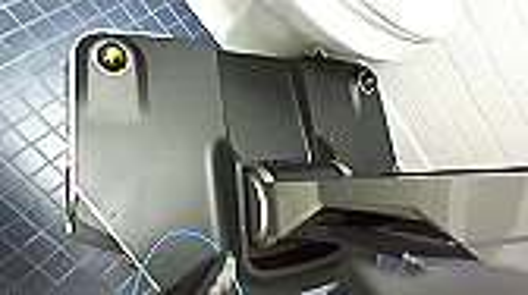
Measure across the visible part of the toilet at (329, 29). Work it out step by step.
True span ≈ 59.9 cm
Edge pixels: (209, 29), (451, 29)
Span in the image = 451 - 209 = 242 px
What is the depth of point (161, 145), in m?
0.471
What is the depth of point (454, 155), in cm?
94.7
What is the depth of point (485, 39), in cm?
67.1
